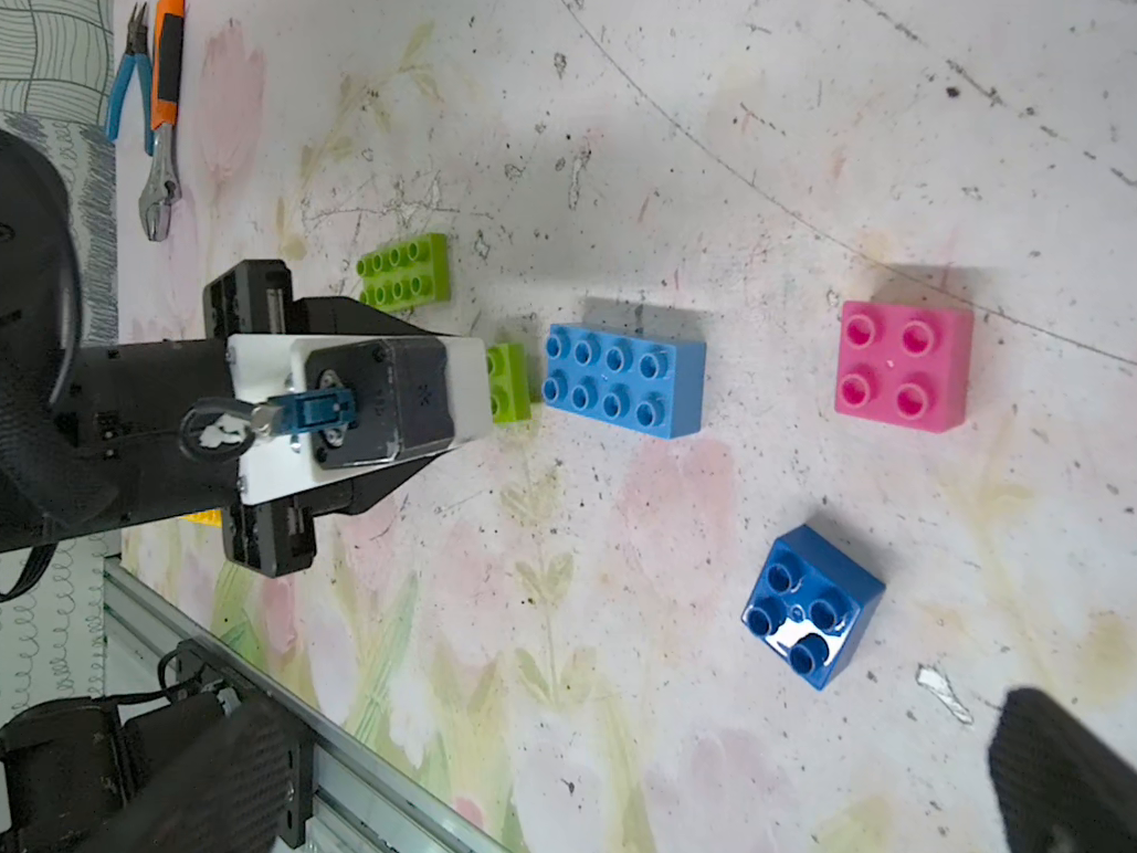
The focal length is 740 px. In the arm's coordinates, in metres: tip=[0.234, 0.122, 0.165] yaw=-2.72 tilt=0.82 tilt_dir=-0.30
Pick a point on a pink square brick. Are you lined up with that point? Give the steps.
Pink square brick: at (899, 347)
Going straight down, the gripper lands at: (968, 525)
Error right in the image ≈ -0.011 m
Error up in the image ≈ 0.048 m
Image right, in the arm's axes = (cos(yaw), sin(yaw)) = (cos(-2.72), sin(-2.72)) = (-0.912, -0.409)
Image up, in the arm's axes = (-sin(yaw), cos(yaw)) = (0.409, -0.912)
Move = error right × image right + error up × image up = -0.011 × (-0.912, -0.409) + 0.048 × (0.409, -0.912) = (0.030, -0.039) m
Goal = tip + move = (0.234, 0.122) + (0.030, -0.039) = (0.264, 0.083) m
Length of the move = √(0.030² + (-0.039)²) = 0.049 m
Lined up (within 0.02 m)? 0.049 ≥ 0.02, so no
